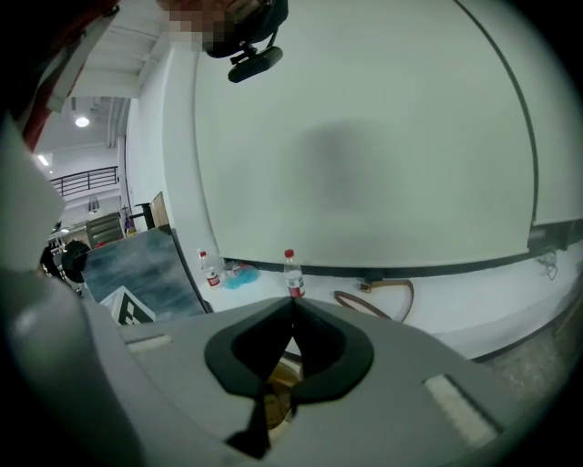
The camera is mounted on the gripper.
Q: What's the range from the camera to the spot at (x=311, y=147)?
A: About 42.9 centimetres.
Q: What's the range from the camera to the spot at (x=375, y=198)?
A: About 39.7 centimetres.
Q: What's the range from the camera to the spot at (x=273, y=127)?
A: About 45.8 centimetres.
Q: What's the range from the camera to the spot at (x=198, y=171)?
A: About 71.2 centimetres.
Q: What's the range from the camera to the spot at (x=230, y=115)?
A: About 51.4 centimetres.
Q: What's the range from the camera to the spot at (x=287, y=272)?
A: About 48.8 centimetres.
